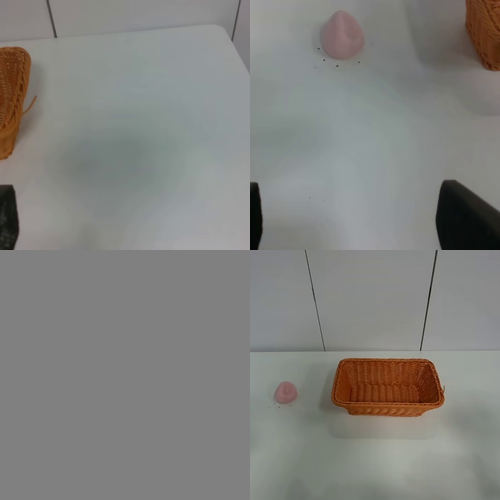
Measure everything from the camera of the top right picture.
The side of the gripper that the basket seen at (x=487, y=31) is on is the right.
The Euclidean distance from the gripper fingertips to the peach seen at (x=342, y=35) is 374 mm.
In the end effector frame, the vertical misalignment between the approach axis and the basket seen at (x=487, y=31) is 56 mm up.
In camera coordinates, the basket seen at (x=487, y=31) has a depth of 384 mm.
